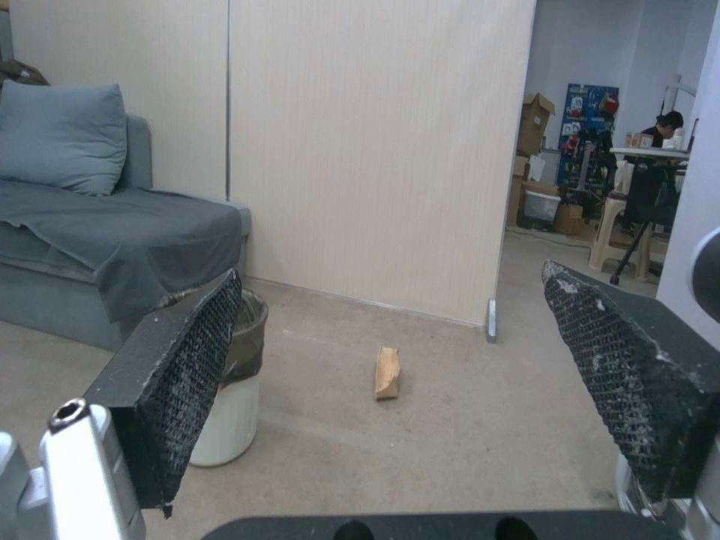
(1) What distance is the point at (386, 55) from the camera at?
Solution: The depth of the point at (386, 55) is 149.0 centimeters.
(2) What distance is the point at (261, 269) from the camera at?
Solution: The depth of the point at (261, 269) is 182.6 centimeters.
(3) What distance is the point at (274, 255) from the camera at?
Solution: The depth of the point at (274, 255) is 179.2 centimeters.
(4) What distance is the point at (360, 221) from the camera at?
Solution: The depth of the point at (360, 221) is 166.1 centimeters.
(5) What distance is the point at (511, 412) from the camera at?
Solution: The depth of the point at (511, 412) is 112.4 centimeters.
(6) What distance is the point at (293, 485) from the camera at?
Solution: The depth of the point at (293, 485) is 80.7 centimeters.
